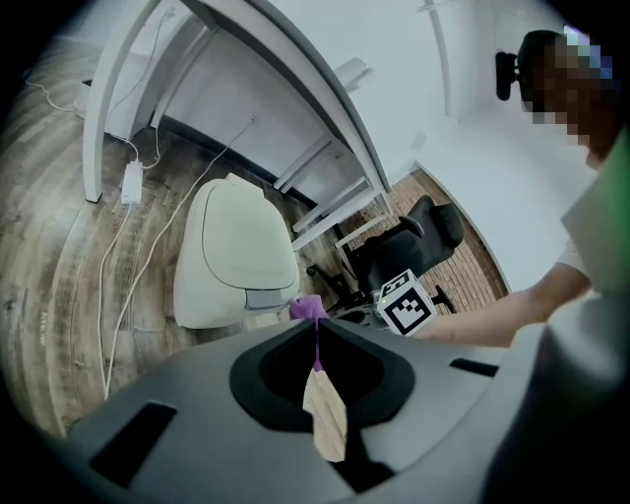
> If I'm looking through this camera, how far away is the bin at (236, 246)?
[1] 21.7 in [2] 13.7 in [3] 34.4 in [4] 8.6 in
4
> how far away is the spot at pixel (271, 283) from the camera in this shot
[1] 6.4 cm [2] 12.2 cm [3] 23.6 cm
3
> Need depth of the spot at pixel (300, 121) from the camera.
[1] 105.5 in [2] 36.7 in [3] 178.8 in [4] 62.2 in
2
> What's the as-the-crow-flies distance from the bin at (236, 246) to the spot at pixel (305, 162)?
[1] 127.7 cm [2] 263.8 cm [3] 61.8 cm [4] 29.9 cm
1
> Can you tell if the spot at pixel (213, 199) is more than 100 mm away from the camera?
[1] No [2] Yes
2
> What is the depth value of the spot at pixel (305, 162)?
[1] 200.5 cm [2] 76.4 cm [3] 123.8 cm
3
